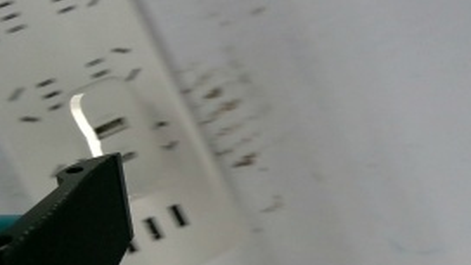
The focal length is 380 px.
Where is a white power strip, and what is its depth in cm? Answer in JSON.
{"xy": [42, 25], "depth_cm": 18.3}
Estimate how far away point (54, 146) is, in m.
0.184
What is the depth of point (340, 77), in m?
0.250
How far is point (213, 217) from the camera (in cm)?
20.0
